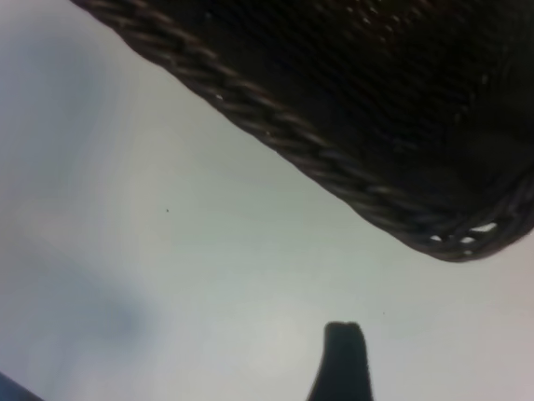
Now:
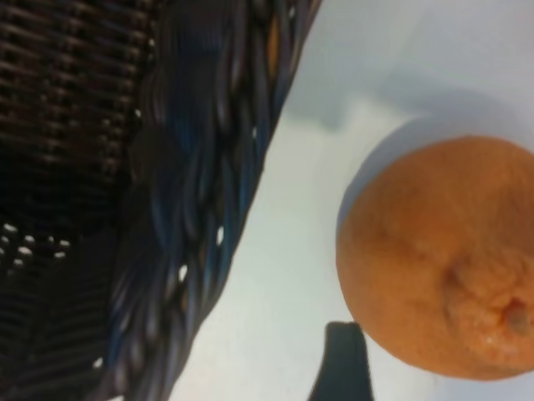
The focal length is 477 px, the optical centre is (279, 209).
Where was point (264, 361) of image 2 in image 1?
[472, 307]
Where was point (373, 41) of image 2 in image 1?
out of view
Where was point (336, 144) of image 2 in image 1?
out of view
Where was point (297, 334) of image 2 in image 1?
[507, 295]
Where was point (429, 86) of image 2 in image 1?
out of view
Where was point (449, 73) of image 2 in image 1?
out of view
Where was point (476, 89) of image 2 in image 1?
out of view
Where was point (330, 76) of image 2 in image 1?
out of view
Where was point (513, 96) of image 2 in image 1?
out of view
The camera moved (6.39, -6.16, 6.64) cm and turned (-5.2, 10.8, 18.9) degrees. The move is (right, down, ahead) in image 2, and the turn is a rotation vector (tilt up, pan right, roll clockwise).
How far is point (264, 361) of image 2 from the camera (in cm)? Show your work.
Match in image 1: (472, 307)
Lens distortion: small
With the camera's turn undone = (472, 307) rotated by (5.2, -10.8, -18.9) degrees = (387, 210)
Shift in y = 210 − 361 = -151 px
Pixels from centre = 210 − 209 = 1 px
Depth = (focal length × move down − pixels from centre × move ahead) ÷ shift = (477 × (-6.16) − 1 × 6.64) ÷ (-151) = (-2938.32 − 6.64) ÷ (-151) = -2944.96 ÷ (-151) = 19.5 cm
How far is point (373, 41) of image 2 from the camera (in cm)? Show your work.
Match in image 1: out of view, so can't triangulate
Depth ≈ 17.0 cm
